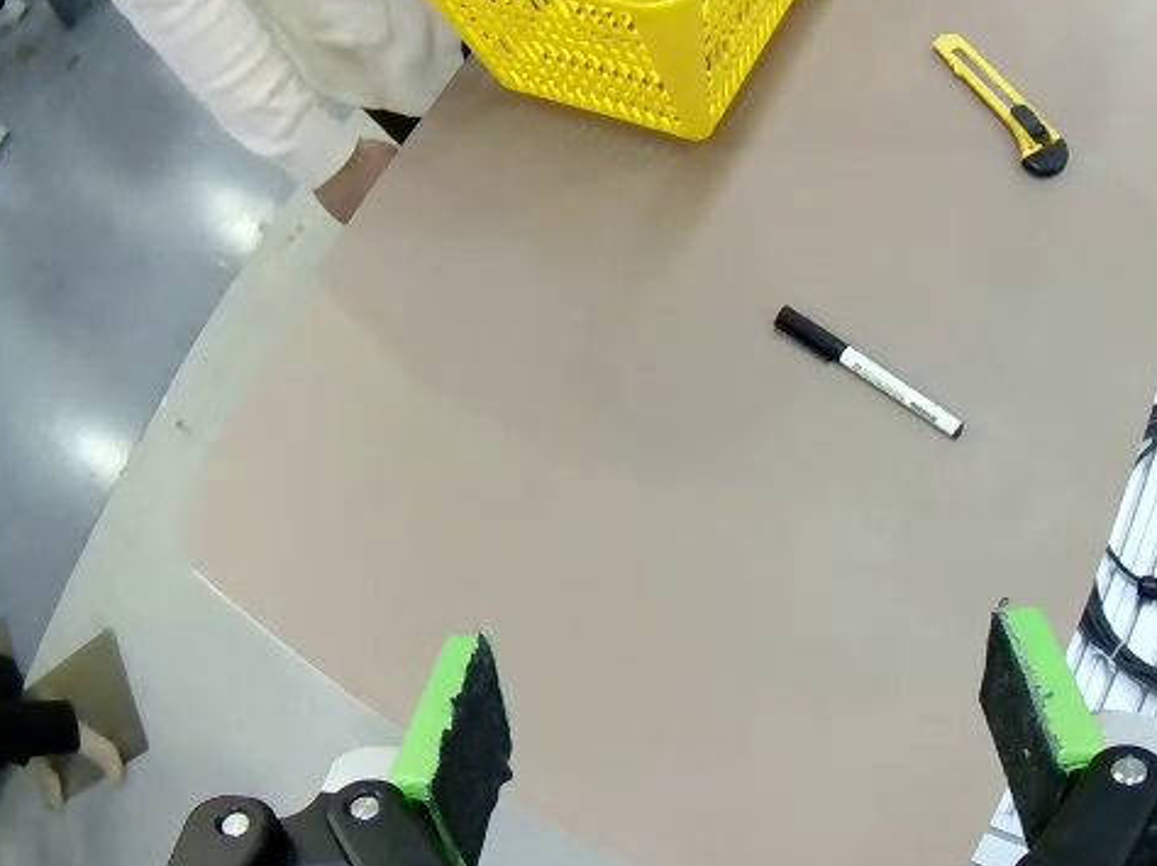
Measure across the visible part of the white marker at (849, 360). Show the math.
Physical size: about 13.6 cm
Edge pixels: (777, 314), (961, 430)
Size in the image = sqrt((961 - 777)^2 + (430 - 314)^2) = 218 px
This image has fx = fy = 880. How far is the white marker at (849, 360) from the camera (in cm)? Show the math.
Depth = focal length * physical size / size in the image = 880 * 13.6 / 218 = 54.9 cm
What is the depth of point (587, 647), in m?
0.507
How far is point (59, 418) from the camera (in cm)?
177.1
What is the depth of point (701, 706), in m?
0.484
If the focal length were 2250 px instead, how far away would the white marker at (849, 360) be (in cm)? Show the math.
Depth = focal length * physical size / size in the image = 2250 * 13.6 / 218 = 140.4 cm
